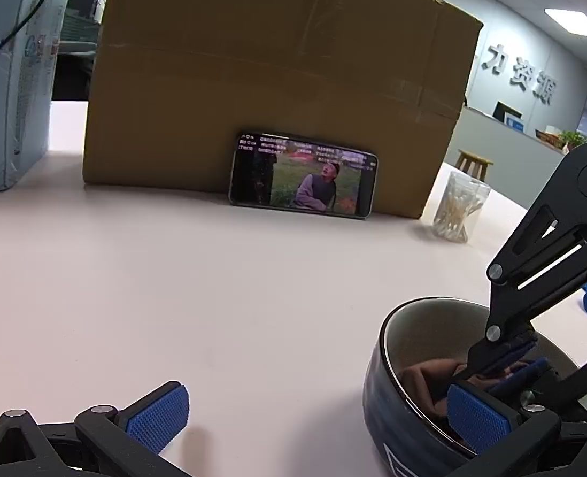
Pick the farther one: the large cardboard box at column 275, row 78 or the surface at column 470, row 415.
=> The large cardboard box at column 275, row 78.
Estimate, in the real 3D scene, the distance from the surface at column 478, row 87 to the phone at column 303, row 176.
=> About 184.7 in.
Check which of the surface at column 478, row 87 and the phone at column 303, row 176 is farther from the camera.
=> The surface at column 478, row 87.
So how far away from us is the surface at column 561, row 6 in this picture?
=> About 117.1 in.
